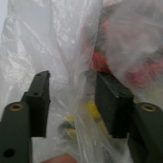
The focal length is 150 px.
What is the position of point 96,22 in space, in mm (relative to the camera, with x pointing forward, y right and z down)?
(98, 9, -38)

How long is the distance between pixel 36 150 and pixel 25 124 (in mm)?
77

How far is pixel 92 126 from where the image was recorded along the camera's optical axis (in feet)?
0.34

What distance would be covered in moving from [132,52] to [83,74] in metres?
0.03

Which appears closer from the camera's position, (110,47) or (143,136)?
(143,136)

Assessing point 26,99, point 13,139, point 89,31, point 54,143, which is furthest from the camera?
point 54,143

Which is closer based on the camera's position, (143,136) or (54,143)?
(143,136)

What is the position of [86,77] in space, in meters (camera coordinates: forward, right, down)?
(0.106, 0.003, -0.003)

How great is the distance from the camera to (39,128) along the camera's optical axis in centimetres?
7.8

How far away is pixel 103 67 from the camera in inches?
3.83

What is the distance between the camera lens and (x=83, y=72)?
105 mm

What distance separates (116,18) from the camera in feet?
0.33

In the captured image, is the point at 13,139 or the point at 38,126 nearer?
the point at 13,139

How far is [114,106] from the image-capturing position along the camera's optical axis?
3.01 inches

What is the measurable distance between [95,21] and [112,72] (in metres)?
0.04

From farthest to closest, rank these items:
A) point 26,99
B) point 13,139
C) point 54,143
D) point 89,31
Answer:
point 54,143
point 89,31
point 26,99
point 13,139

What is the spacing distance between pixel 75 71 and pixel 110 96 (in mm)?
36

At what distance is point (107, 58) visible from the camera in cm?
9.4

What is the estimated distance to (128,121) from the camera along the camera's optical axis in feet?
0.26

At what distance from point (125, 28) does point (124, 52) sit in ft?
0.07

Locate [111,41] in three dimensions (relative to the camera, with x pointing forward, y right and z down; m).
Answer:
(0.094, 0.017, -0.024)

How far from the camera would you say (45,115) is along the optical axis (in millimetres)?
80
